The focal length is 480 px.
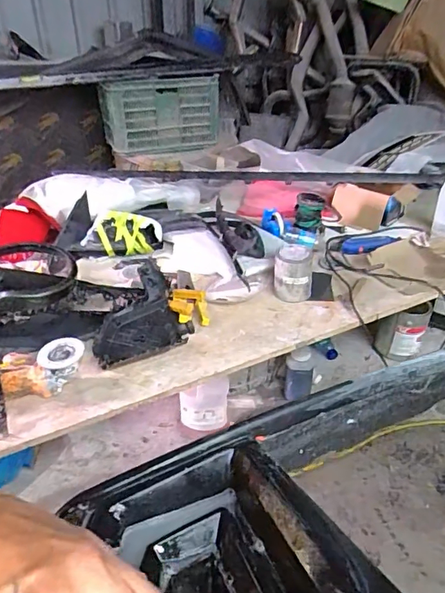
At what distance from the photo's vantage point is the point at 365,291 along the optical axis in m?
1.38

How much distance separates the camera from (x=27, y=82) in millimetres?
2006

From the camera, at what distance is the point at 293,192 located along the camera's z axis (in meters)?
1.88

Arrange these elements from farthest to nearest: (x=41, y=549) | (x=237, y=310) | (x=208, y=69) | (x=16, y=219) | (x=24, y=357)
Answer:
(x=208, y=69), (x=16, y=219), (x=237, y=310), (x=24, y=357), (x=41, y=549)

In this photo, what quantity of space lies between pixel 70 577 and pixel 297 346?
101.8 centimetres

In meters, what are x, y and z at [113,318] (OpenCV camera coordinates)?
(-0.278, 0.056, 1.217)

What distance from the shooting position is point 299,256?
1300 mm

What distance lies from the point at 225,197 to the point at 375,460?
1218 mm

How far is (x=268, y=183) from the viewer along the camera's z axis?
1.90 metres

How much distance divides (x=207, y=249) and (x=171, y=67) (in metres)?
1.15

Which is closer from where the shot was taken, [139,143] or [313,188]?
[313,188]

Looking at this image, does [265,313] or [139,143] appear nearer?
[265,313]

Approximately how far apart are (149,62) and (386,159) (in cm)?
119.7

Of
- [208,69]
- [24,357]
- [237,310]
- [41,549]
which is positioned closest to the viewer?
[41,549]

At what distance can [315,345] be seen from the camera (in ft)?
4.08

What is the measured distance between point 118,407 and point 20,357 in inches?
10.98

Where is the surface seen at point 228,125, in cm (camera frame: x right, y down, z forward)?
(3.8, -98.4, 275.9)

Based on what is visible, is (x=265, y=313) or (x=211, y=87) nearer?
(x=265, y=313)

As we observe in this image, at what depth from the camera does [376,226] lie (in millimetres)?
1761

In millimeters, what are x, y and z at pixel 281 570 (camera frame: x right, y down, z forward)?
(38, 177, 304)

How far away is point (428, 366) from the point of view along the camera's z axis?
438 millimetres

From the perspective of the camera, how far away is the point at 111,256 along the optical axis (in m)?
1.55

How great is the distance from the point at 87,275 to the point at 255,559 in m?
1.31
